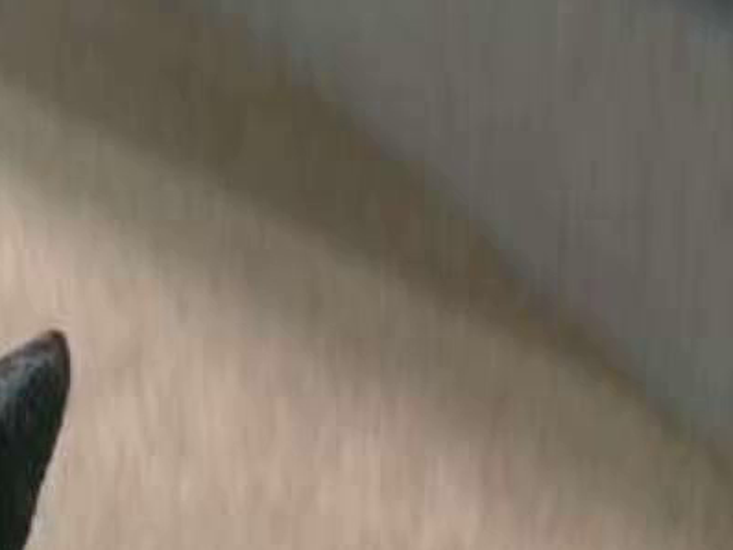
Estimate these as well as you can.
**Depth order question: does the spot at (294, 388) come after the spot at (124, 117) going away from the camera? (yes/no)**
no

**Which one is more in the foreground, the spot at (150, 423) or the spot at (198, 80)?**
spot at (150, 423)

**Estimate the distance that separates the spot at (198, 80) and the spot at (294, 388). Use m. Leave out the unit.**
0.195

**Which is closer to the camera if you compare the spot at (639, 469) and the spot at (215, 78)?**
spot at (639, 469)

**In this picture, how far from the camera is the spot at (264, 141) in m? Leave out the unit.**
0.555

**Could you tell me how far apart the spot at (215, 78) and the spot at (124, 117) really are in m? Leave out the unit.**
0.060

